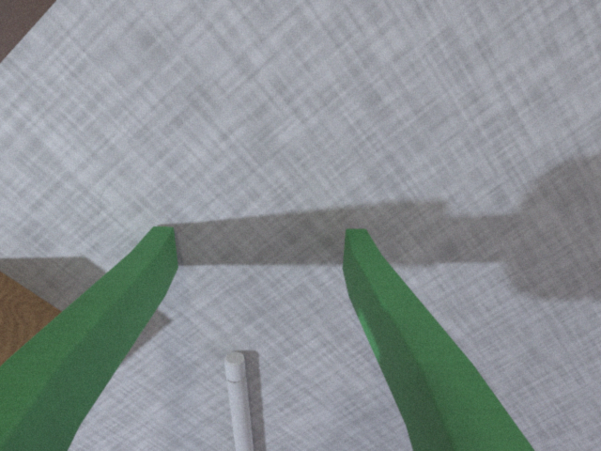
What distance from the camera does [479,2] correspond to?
14.2 cm

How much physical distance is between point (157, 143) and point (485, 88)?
4.83 inches

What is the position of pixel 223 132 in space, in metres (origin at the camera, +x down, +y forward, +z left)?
(-0.035, 0.155, 0.029)

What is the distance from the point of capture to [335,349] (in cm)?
20.6

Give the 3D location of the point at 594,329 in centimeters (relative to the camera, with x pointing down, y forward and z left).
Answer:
(5.2, 21.1, -14.6)

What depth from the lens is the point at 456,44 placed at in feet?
0.484

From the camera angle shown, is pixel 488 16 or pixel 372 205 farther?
pixel 372 205

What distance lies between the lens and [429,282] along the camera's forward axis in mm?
192

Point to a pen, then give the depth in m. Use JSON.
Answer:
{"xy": [238, 400], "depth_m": 0.204}

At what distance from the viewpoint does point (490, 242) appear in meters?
0.185

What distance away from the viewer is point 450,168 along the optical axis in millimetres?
168

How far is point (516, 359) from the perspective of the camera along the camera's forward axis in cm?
21.7

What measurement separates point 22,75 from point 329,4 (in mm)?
107

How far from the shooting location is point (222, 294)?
0.615 feet

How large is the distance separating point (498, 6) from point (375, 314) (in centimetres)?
11.1

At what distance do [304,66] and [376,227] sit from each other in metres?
0.071
